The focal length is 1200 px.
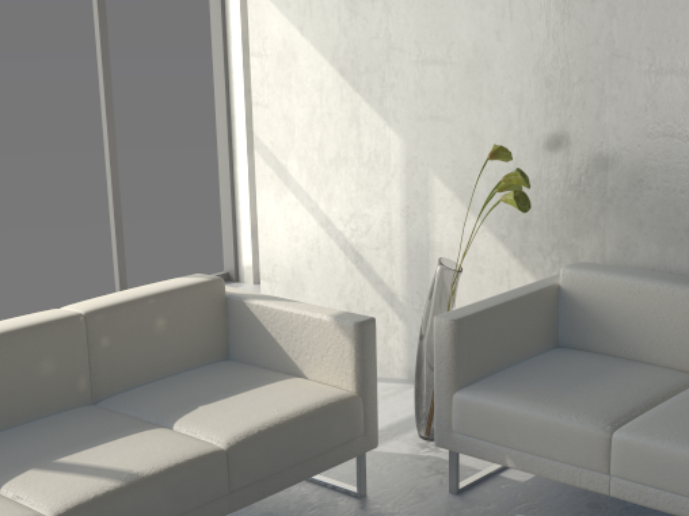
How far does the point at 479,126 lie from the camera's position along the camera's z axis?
4.53 meters

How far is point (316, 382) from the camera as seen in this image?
3853 millimetres

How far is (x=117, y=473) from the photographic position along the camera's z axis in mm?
3160

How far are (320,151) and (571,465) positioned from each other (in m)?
2.08

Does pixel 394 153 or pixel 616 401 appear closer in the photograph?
pixel 616 401

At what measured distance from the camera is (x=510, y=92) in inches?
174

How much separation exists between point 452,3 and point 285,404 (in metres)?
1.75

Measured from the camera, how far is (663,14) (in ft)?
13.0

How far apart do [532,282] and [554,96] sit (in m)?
0.70

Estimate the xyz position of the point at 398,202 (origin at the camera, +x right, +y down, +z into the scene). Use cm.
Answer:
(22, -22, 488)

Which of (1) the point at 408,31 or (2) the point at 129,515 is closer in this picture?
(2) the point at 129,515

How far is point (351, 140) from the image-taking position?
498 cm

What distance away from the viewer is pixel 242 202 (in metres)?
6.63

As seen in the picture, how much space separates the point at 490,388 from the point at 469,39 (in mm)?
1436

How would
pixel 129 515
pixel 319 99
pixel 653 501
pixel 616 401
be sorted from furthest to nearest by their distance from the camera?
pixel 319 99 > pixel 616 401 > pixel 653 501 > pixel 129 515

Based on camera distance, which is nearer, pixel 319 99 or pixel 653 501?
pixel 653 501

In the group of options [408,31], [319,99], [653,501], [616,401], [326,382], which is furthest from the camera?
[319,99]

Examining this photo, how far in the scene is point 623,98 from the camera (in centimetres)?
410

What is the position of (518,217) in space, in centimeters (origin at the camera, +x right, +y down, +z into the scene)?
(65, -15, 449)

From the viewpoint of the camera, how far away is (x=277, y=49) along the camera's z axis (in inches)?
204

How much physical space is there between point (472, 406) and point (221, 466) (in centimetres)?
83

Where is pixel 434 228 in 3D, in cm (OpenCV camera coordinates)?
(36, -12, 477)

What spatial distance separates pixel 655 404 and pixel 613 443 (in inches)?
11.0
